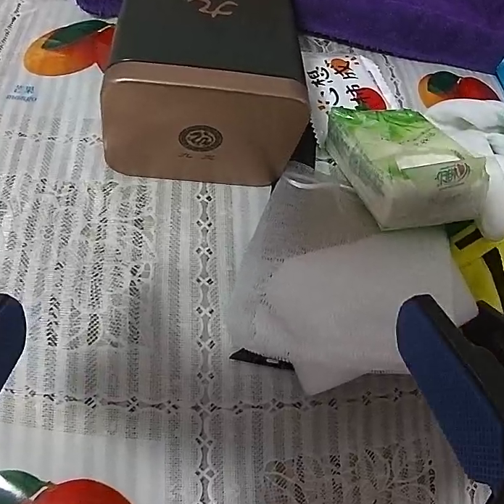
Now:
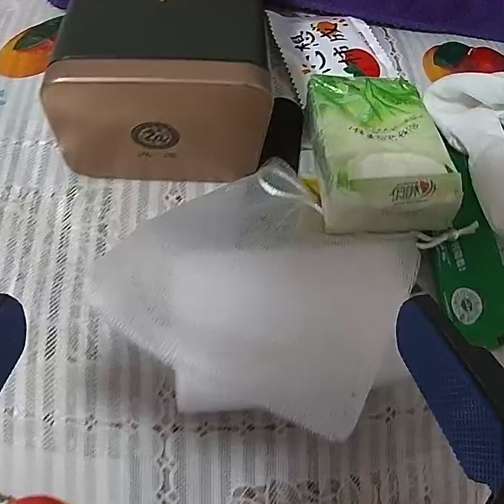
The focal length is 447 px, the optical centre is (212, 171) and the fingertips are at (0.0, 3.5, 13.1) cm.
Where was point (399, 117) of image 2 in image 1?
[415, 132]
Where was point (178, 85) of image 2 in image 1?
[232, 94]
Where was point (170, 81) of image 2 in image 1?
[224, 89]
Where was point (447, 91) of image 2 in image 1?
[442, 114]
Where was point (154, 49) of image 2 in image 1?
[209, 60]
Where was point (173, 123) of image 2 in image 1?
[220, 128]
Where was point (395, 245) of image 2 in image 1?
[429, 237]
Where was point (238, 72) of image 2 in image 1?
[283, 87]
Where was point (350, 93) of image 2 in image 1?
[367, 119]
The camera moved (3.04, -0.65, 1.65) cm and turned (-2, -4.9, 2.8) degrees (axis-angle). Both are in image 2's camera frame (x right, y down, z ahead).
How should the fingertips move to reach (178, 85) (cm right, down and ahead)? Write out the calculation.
In image 1: (232, 94)
Lens distortion: small
With the camera's turn undone = (232, 94) rotated by (2, 4.9, -2.8) degrees = (267, 75)
Disparity in x = 267 - 178 = 89 px
Pixels from centre = 267 - 212 = 55 px
Depth = (focal length * move right - pixels from centre * move ahead) / disparity = (447 * 3.04 - 55 * 1.65) / 89 = (1358.88 - 90.75) / 89 = 1268.13 / 89 = 14.2 cm
Right of the camera = (x - centre x) * depth / focal length = (178 - 212) * 14.2 / 447 = -1.1 cm
Down from the camera = (y - centre y) * depth / focal length = (85 - 171) * 14.2 / 447 = -2.7 cm
From the fingertips = (right, down, depth) - fingertips = (-1.1, -2.7, 14.2) - (0.0, 3.5, 13.1) = (-1.1, -6.2, 1.1) cm
Is that point where the fingertips would close? no
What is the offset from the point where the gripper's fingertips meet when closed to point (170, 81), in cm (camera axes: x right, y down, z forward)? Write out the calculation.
In image 1: (224, 89)
Lens distortion: small
With the camera's turn undone = (224, 89) rotated by (2, 4.9, -2.8) degrees = (258, 71)
Disparity in x = 258 - 170 = 88 px
Pixels from centre = 258 - 212 = 46 px
Depth = (focal length * move right - pixels from centre * move ahead) / disparity = (447 * 3.04 - 46 * 1.65) / 88 = (1358.88 - 75.9) / 88 = 1282.98 / 88 = 14.6 cm
Right of the camera = (x - centre x) * depth / focal length = (170 - 212) * 14.6 / 447 = -1.4 cm
Down from the camera = (y - centre y) * depth / focal length = (81 - 171) * 14.6 / 447 = -2.9 cm
From the fingertips = (right, down, depth) - fingertips = (-1.4, -2.9, 14.6) - (0.0, 3.5, 13.1) = (-1.4, -6.4, 1.5) cm
Is that point where the fingertips would close? no
